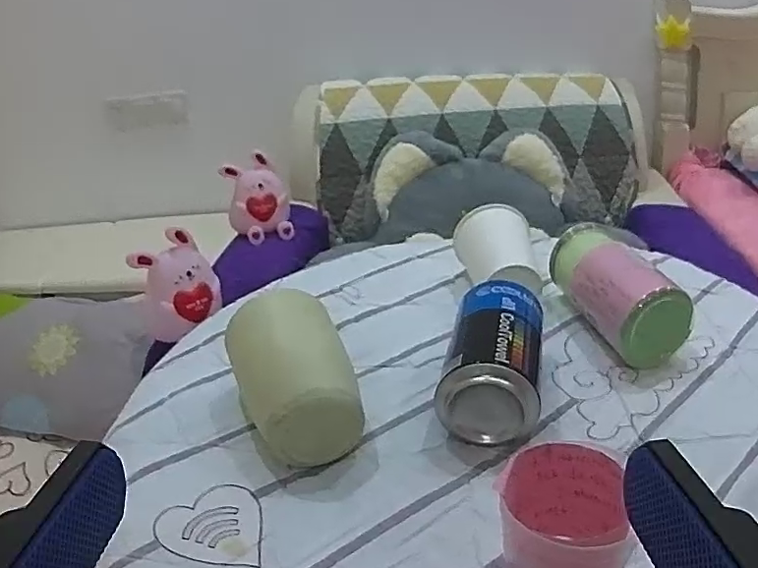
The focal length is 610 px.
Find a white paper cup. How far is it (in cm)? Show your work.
Position in the image: (492, 238)
Endpoints: (462, 263), (532, 244)
Span in pixels = √((532 - 462)² + (263 - 244)²) = 73 px
Real span ≈ 6.3 cm
Distance = focal length × real span / span in pixels = 610 × 6.3 / 73 = 52.6 cm
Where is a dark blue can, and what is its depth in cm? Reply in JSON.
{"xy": [490, 363], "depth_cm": 34.0}
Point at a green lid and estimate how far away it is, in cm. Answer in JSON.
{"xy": [659, 329], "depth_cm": 39.4}
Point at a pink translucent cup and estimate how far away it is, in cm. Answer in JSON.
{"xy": [564, 533], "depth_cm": 22.6}
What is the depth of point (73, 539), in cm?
8.6
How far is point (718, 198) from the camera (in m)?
1.085
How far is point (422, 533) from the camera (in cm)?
29.8
